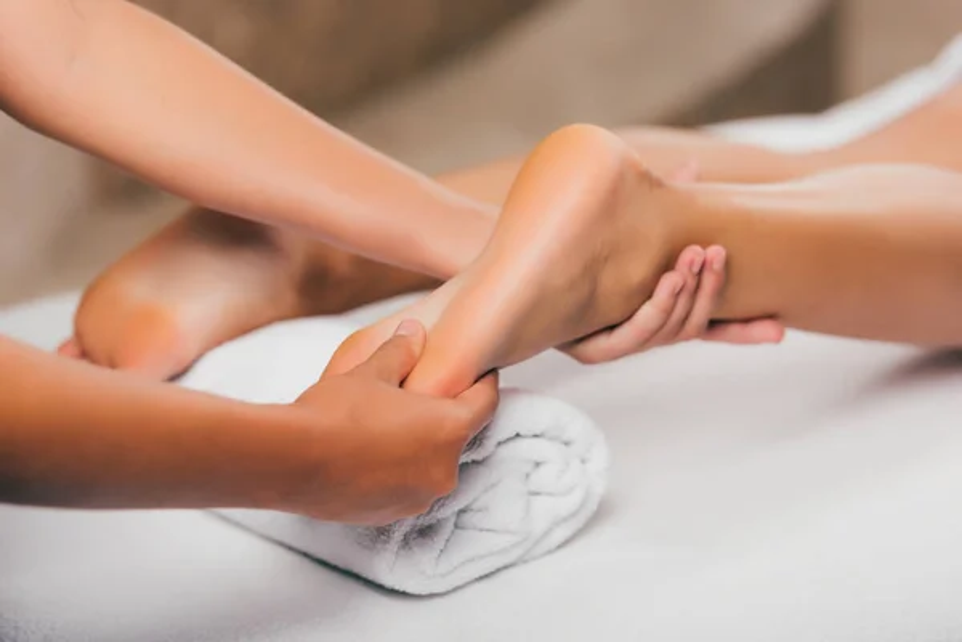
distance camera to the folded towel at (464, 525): 1.4 meters
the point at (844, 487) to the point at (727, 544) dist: 0.1 meters
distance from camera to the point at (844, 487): 1.4 meters
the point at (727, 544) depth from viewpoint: 1.4 meters
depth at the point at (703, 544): 1.4 meters
